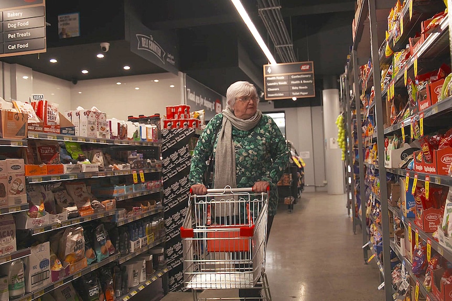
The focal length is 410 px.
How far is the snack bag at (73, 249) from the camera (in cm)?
309.4
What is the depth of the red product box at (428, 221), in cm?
227.5
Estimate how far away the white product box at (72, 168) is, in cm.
313.9
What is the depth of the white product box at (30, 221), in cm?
270.1
